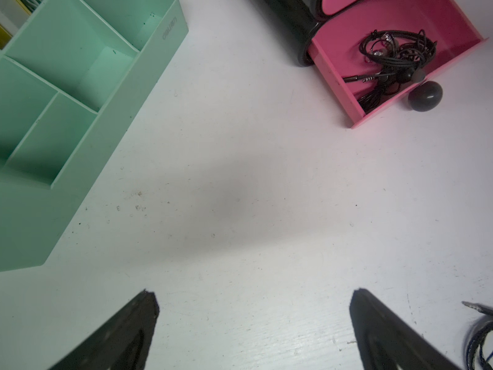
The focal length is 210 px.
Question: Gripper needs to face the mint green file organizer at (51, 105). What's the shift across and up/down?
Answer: Move 18.8 centimeters left and 6.1 centimeters up.

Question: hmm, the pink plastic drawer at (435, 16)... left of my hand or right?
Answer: The answer is right.

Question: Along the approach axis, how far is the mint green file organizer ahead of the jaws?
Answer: Around 13.9 centimeters to go.

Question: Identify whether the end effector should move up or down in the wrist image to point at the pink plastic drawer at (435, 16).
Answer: The gripper should go up.

